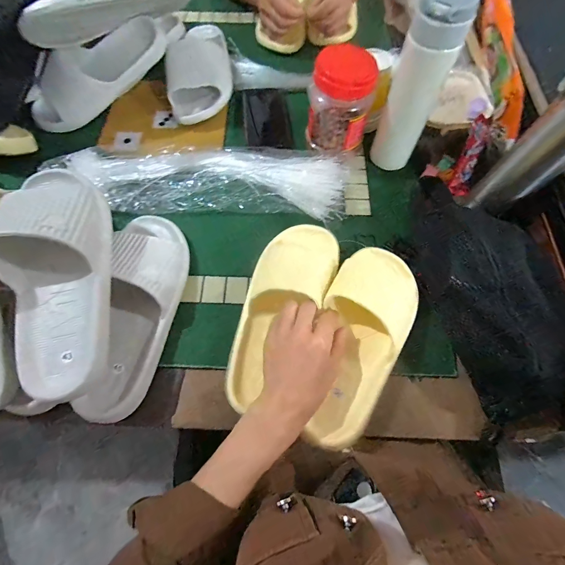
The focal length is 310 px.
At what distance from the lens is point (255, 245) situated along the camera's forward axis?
1.545 feet

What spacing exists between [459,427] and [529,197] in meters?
0.327

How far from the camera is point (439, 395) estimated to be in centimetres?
37.3

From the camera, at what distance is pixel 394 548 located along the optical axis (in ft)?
0.898

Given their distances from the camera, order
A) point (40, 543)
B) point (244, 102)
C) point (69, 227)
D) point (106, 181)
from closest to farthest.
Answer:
point (69, 227)
point (106, 181)
point (244, 102)
point (40, 543)

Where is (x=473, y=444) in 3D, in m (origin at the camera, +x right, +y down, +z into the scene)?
(0.212, 0.180, 0.344)

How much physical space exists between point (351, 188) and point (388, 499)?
1.340 feet

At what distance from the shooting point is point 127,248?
0.379m

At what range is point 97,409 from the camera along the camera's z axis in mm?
341

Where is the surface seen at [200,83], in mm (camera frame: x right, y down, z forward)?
(-140, -340, 532)

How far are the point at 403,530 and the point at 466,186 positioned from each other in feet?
1.553

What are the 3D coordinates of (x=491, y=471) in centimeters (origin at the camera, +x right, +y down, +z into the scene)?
(22.1, 20.0, 32.9)

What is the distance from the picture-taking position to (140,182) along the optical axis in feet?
1.566

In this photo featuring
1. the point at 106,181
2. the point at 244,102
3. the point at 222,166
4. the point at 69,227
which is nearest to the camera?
the point at 69,227

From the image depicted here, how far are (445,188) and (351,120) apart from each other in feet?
0.591

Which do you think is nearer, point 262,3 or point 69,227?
point 69,227

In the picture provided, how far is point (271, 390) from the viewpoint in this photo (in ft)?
1.005

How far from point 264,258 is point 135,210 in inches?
8.39

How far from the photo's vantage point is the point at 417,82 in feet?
1.297

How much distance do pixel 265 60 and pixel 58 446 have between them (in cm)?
125.9

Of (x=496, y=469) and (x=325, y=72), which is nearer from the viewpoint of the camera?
(x=496, y=469)

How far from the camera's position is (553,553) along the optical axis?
20.9 centimetres

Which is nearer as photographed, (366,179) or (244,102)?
(366,179)
